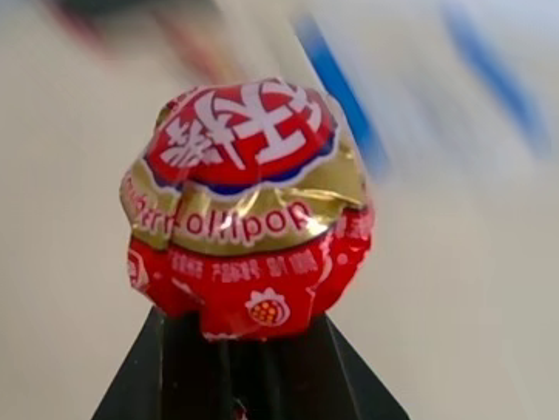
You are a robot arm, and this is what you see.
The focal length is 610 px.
the red lollipop at (246, 210) camera range (cm) ... 6.8
the spot at (133, 252) camera range (cm) ... 7.4
the spot at (252, 176) camera range (cm) ... 6.9
the spot at (374, 419) camera range (cm) ... 6.5
the spot at (213, 355) camera range (cm) ... 6.9
the spot at (153, 266) camera range (cm) ... 7.2
